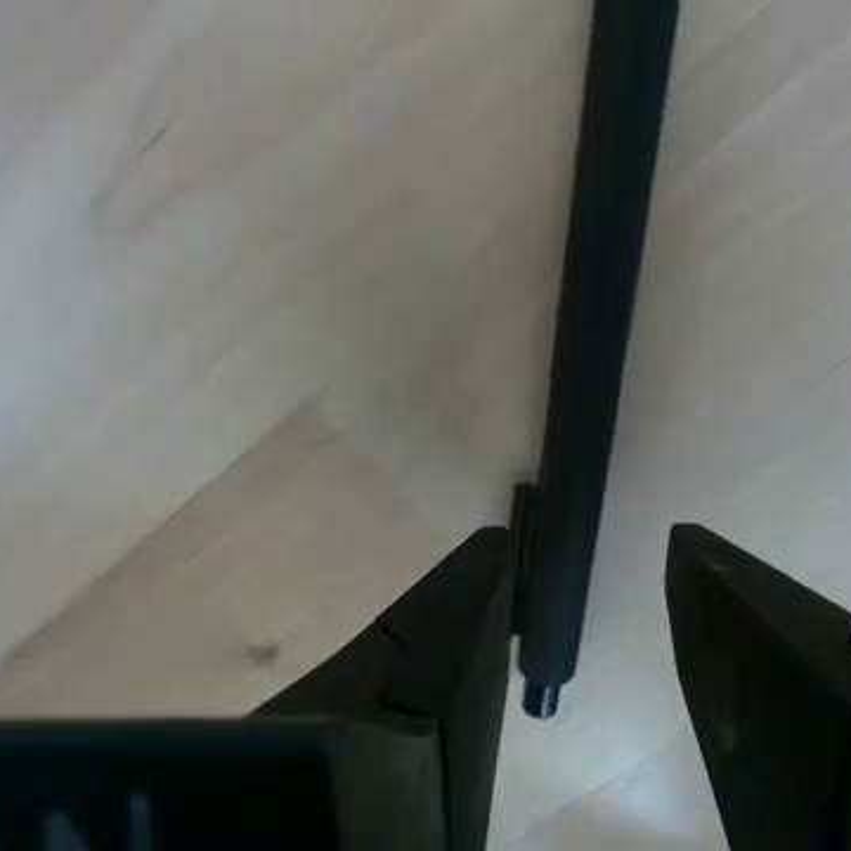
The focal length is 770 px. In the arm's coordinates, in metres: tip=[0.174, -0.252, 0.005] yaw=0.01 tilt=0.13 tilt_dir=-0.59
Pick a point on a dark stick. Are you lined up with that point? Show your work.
Dark stick: at (618, 119)
Where the gripper would land: (567, 519)
Gap right in the picture ≈ 0.006 m
Gap up in the picture ≈ 0.059 m
Picture right, in the arm's axes = (cos(yaw), sin(yaw)) = (cos(0.01), sin(0.01)) = (1.000, 0.010)
Picture up, in the arm's axes = (-sin(yaw), cos(yaw)) = (-0.010, 1.000)
Move = gap right × picture right + gap up × picture up = 0.006 × (1.000, 0.010) + 0.059 × (-0.010, 1.000) = (0.005, 0.059) m
Goal = tip + move = (0.174, -0.252) + (0.005, 0.059) = (0.179, -0.193) m
Length of the move = √(0.005² + 0.059²) = 0.059 m
Lined up (within 0.02 m)? 0.059 ≥ 0.02, so no
